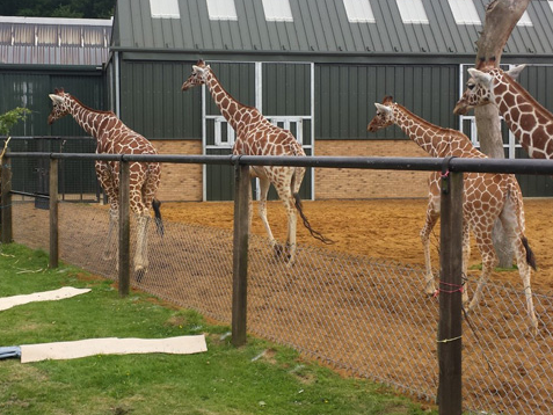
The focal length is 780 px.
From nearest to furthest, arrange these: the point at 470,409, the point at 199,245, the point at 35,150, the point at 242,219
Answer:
the point at 470,409, the point at 242,219, the point at 199,245, the point at 35,150

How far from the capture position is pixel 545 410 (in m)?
5.05

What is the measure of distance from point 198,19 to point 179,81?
2219 millimetres

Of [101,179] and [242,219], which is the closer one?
[242,219]

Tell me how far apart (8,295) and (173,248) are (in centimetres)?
204

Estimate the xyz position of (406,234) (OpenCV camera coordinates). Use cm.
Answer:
(213, 45, 1315)

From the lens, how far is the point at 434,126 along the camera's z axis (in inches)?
353

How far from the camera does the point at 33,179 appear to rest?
2211 cm

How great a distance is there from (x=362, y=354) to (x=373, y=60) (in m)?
18.4

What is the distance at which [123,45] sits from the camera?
21.6 metres

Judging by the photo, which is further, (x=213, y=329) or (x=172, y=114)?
(x=172, y=114)

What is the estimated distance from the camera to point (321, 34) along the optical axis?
23756 mm

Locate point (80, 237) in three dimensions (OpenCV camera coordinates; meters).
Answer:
(-2.96, 0.45, 11.67)

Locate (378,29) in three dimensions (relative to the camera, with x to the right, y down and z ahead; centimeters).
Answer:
(309, -542, 2432)

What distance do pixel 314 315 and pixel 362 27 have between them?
18394mm

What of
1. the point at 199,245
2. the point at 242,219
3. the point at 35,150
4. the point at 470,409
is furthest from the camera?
the point at 35,150

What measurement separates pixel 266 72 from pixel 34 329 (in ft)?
54.5

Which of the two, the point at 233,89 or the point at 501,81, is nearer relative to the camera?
the point at 501,81

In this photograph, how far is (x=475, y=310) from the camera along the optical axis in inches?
292

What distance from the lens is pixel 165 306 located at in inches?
313

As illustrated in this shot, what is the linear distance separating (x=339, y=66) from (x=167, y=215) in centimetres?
846

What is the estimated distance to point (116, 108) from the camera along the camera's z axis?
2169 cm

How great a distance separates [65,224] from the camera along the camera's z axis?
1261cm
